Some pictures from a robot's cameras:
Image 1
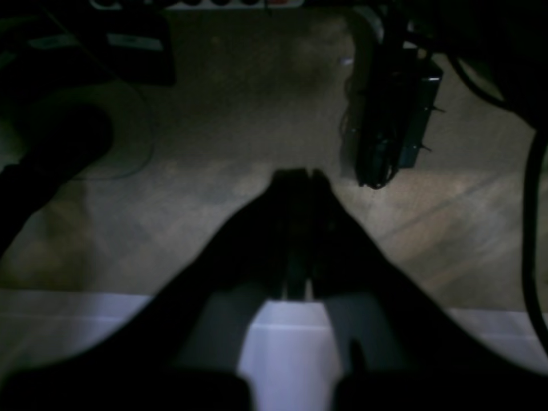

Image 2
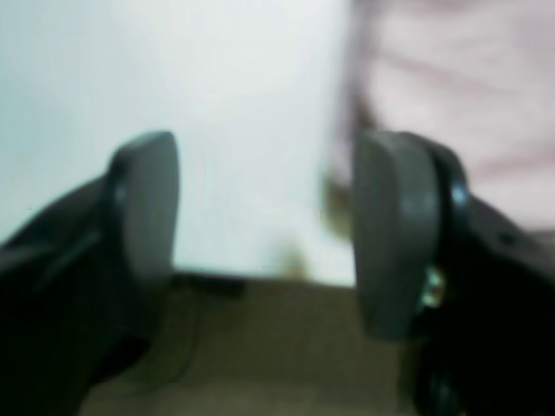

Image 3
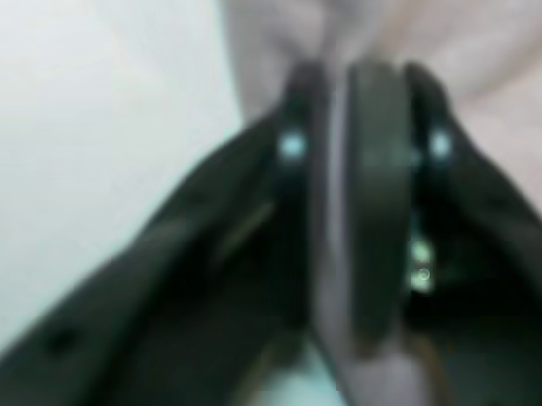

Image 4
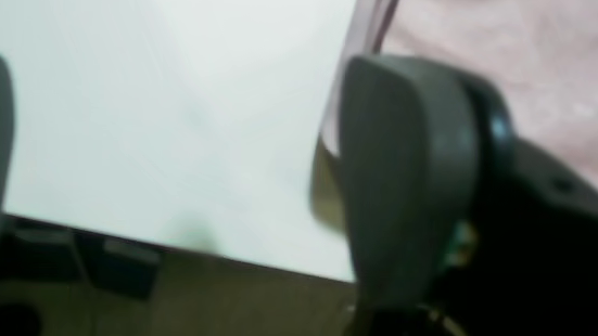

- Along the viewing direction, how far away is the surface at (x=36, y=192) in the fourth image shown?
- 7.1 in.
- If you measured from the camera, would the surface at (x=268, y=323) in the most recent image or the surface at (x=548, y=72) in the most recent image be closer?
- The surface at (x=548, y=72) in the most recent image.
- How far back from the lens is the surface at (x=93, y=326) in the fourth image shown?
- 36.9 in.
